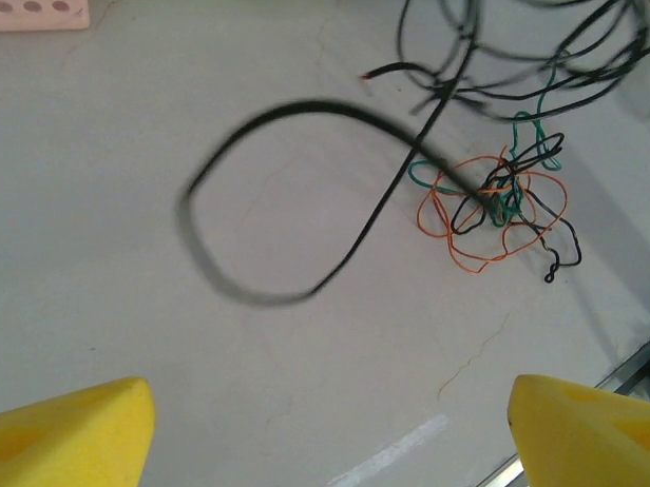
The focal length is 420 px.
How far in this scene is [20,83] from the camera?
0.825 feet

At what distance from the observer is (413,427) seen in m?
0.273

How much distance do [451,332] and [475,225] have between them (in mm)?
94

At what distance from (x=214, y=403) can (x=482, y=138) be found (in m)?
0.315

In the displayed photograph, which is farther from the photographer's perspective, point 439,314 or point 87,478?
point 439,314

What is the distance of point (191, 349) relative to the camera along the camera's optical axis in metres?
0.241

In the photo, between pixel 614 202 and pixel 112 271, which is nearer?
pixel 112 271

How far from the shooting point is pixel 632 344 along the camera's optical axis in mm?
368

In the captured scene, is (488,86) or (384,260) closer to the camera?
(384,260)

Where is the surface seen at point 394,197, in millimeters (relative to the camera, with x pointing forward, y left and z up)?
(324, -54, 36)

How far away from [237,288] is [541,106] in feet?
1.198

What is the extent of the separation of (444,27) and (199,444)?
0.418 metres

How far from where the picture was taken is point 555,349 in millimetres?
335

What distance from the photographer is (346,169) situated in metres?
0.317

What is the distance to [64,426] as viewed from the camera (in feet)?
0.229

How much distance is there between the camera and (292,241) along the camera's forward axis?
28.3cm

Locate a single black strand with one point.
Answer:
[240, 192]

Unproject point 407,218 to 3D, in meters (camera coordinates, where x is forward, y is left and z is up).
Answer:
(0.323, -0.064, 0.019)
